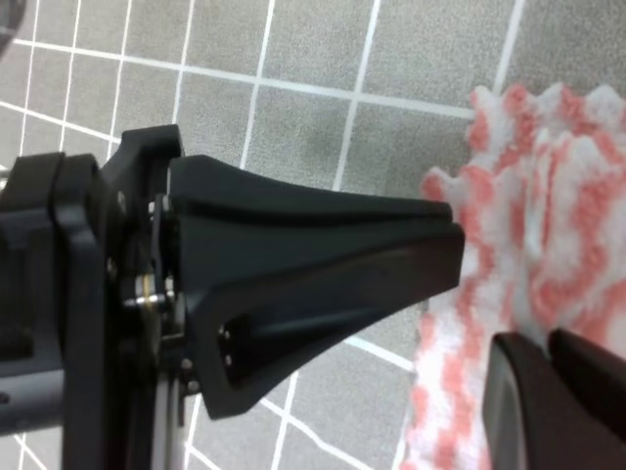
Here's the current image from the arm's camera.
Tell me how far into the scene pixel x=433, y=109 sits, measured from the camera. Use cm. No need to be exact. 18 cm.
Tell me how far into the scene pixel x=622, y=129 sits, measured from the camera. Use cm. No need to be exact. 14 cm.
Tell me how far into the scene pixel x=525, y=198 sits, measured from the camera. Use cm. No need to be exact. 15 cm.
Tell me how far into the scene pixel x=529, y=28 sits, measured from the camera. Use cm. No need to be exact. 16 cm.
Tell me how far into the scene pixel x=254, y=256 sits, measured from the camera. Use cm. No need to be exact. 12 cm.
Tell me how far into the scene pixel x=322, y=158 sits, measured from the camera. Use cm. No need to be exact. 20 cm.
